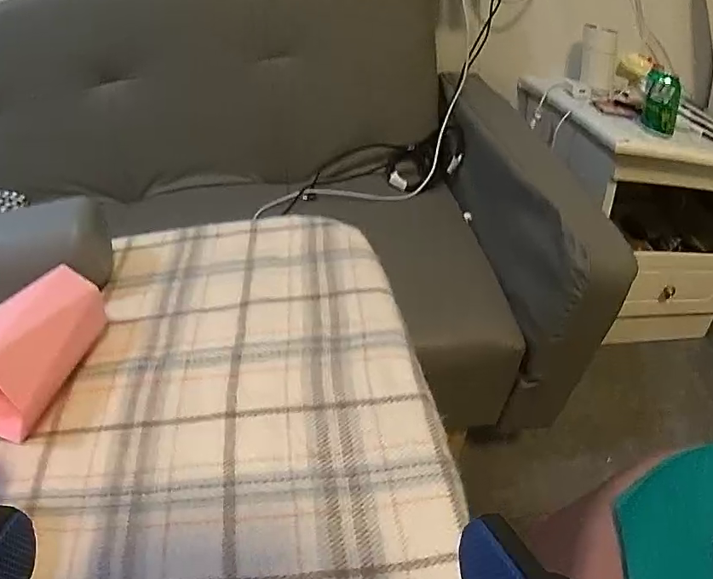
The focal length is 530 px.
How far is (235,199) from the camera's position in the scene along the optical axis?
0.89 metres

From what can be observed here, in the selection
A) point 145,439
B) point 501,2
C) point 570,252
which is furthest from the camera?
point 501,2

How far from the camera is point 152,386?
0.887ft

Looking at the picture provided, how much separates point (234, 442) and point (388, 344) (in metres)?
0.11

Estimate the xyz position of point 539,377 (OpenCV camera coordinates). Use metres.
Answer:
(0.242, 0.106, 0.651)

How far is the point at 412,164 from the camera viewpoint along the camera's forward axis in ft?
3.07

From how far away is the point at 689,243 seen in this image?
1.03 metres

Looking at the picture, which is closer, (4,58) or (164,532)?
(164,532)

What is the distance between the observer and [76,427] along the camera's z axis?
0.800ft

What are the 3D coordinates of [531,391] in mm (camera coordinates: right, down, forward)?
(237, 127, 667)

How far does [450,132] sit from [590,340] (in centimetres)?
46.6

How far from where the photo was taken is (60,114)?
32.60 inches

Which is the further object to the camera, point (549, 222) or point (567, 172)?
point (567, 172)

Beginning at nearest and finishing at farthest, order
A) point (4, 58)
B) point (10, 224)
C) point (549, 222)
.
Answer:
point (10, 224), point (549, 222), point (4, 58)

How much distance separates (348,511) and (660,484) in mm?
201

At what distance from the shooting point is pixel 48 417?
0.813ft

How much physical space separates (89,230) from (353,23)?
700 millimetres

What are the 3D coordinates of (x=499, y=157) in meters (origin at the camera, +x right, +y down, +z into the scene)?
(0.212, -0.192, 0.730)

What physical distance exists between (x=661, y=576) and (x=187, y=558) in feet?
0.81

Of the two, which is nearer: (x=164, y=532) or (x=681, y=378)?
(x=164, y=532)

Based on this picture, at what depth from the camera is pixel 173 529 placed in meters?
0.20

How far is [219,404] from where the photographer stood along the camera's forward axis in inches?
10.31

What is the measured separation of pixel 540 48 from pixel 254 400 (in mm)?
1072
